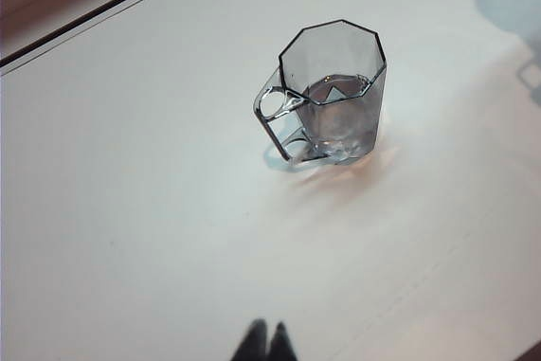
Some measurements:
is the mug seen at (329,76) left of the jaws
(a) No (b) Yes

(a)

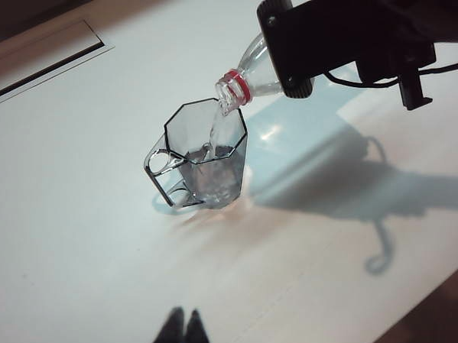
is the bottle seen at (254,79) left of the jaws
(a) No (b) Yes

(a)

